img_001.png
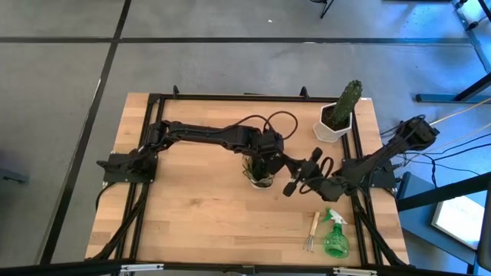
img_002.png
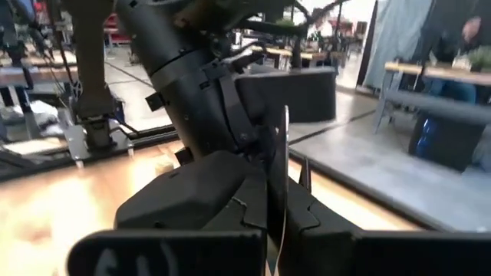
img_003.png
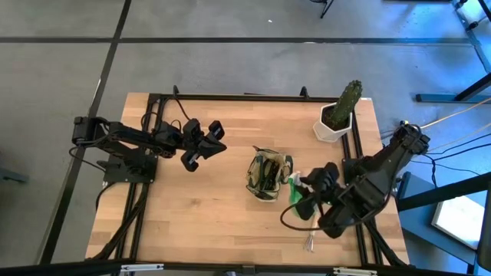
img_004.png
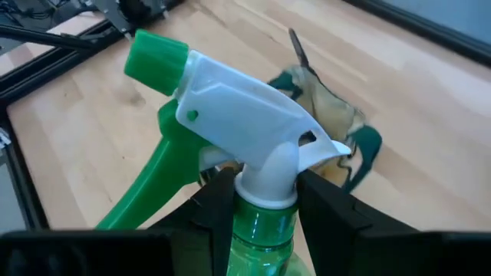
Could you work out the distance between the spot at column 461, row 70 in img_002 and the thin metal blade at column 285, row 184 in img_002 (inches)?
125.1 inches
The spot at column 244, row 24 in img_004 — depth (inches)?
21.9 inches
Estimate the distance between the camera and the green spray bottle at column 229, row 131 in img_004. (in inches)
3.4 inches
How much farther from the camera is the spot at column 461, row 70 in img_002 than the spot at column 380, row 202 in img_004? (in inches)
80.6 inches
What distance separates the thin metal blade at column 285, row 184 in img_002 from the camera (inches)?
3.0 inches
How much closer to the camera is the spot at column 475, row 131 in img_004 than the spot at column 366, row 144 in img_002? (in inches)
95.8 inches
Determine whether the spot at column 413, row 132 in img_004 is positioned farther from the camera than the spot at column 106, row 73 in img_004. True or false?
False
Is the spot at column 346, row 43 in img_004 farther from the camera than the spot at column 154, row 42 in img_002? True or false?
True
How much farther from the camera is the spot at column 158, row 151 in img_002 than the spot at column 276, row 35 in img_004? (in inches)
4.0 inches
